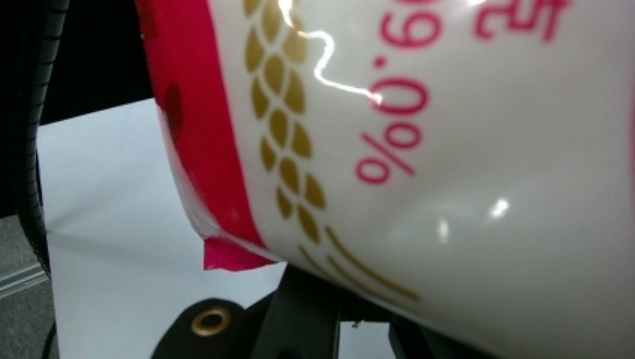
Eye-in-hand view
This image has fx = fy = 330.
Point [89, 160] vs point [126, 268]: is the first one farther from the camera? Format: JSON
Answer:
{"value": true}
Point [105, 331] vs point [36, 334]: is the first one farther from the camera? Format: JSON
Answer:
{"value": false}
Point [372, 329] vs point [147, 189]: is the first one farther from the camera? Format: JSON
Answer:
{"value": false}
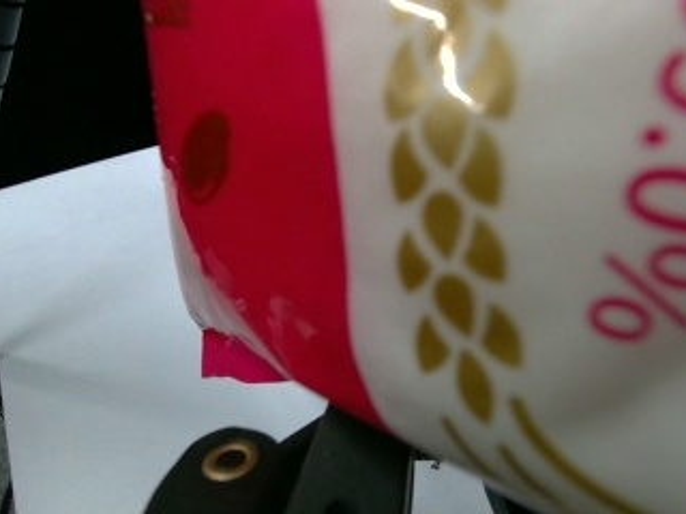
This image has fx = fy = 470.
Point [247, 418] vs point [33, 358]: is the first one farther from the camera? Format: JSON
Answer:
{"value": false}
Point [7, 433] vs point [95, 174]: is the first one farther from the camera? Format: JSON
Answer:
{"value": false}
